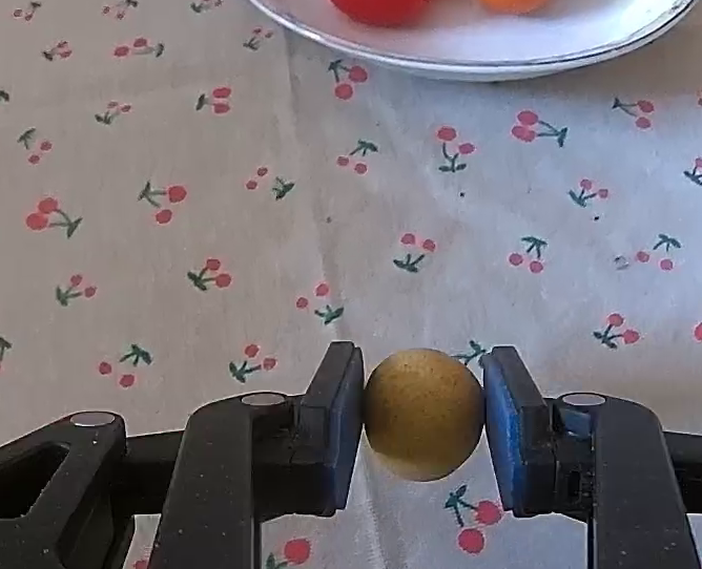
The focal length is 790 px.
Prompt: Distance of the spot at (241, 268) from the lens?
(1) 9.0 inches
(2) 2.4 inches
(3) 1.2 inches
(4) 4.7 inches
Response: 1

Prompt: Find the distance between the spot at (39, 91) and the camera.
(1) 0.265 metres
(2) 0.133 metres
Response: 1

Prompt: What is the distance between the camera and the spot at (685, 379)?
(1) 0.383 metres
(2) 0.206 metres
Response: 2

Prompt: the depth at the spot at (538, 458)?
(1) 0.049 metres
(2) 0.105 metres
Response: 2

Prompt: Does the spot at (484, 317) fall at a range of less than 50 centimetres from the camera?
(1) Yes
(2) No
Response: 1

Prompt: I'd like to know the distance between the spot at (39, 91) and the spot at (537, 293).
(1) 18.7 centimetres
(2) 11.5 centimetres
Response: 1

